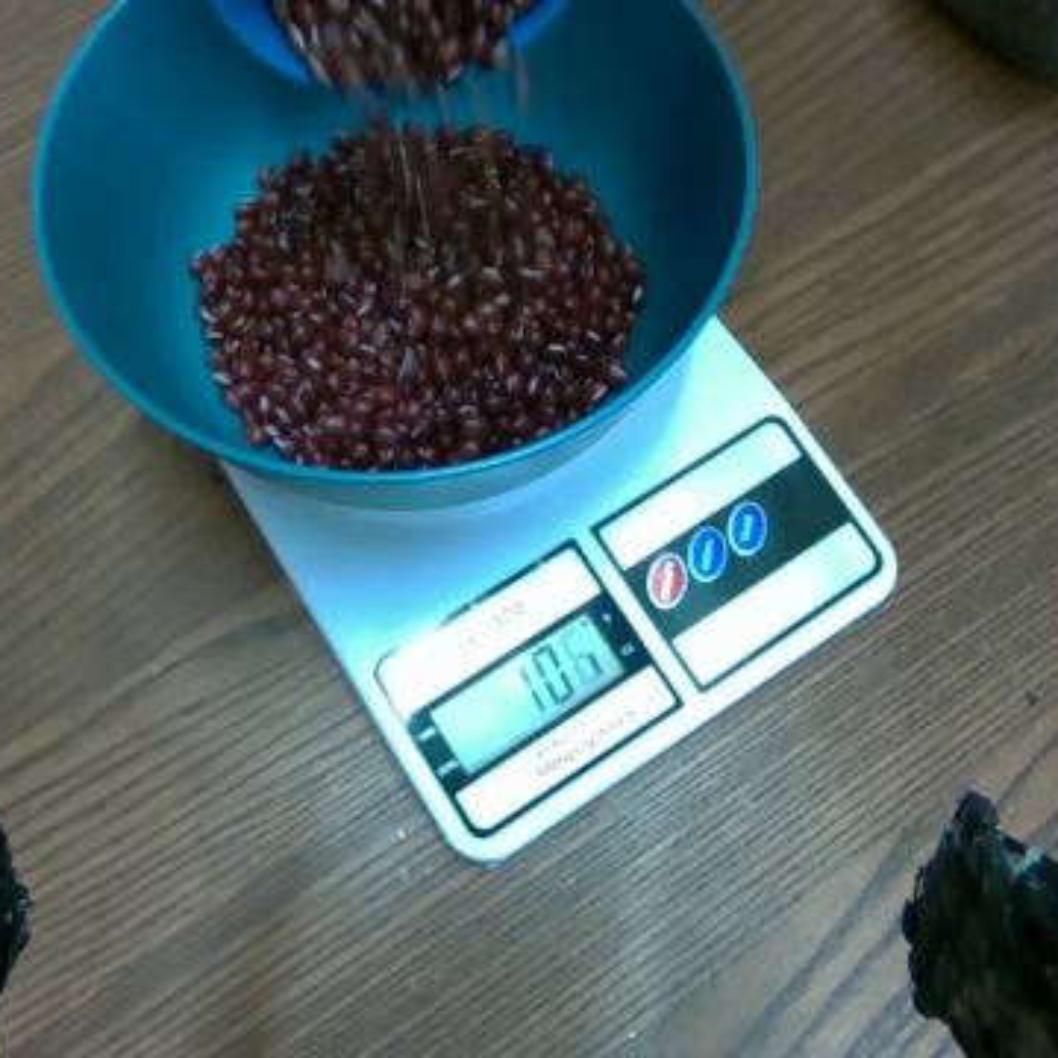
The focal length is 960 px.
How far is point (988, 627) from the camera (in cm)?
28.4
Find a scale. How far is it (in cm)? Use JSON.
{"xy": [562, 615], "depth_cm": 26.9}
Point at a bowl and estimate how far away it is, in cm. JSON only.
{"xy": [177, 116], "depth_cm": 26.1}
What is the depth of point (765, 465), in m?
0.282
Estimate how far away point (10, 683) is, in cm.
28.3
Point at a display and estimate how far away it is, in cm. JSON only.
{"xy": [545, 680], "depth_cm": 26.4}
